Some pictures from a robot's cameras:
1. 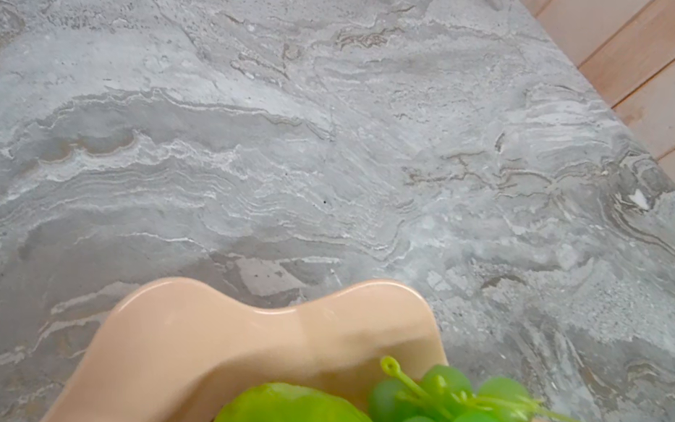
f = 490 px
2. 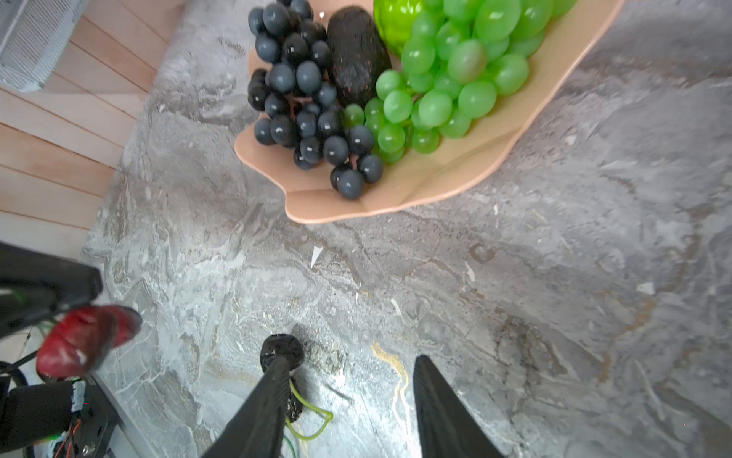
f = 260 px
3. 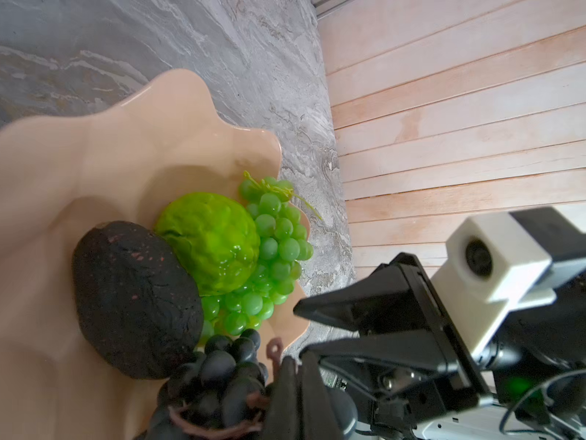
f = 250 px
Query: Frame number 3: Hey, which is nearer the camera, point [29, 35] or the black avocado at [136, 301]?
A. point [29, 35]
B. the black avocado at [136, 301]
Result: B.
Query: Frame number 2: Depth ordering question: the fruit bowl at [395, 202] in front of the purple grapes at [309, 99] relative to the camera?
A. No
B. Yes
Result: B.
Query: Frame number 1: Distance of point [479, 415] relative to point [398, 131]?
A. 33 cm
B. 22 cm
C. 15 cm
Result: B.
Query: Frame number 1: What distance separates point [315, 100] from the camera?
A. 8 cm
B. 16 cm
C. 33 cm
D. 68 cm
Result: C.
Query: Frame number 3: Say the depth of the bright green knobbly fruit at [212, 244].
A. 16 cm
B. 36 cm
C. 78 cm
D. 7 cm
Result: A.
